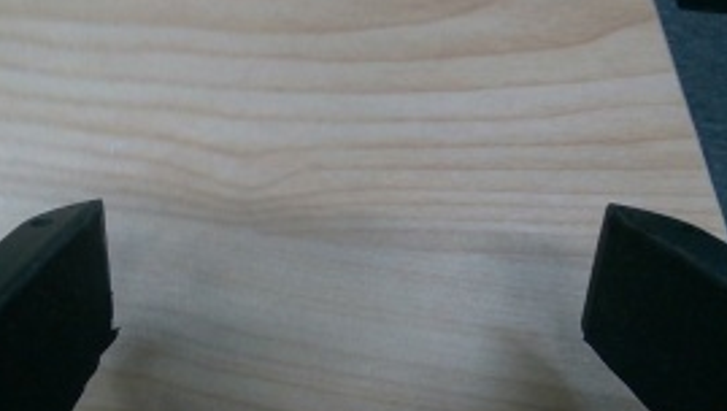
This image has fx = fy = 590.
The depth of pixel <279, 325> is 0.108 m.
The depth of pixel <404, 117> is 0.138 m.
The depth of pixel <490, 401> is 0.107 m.
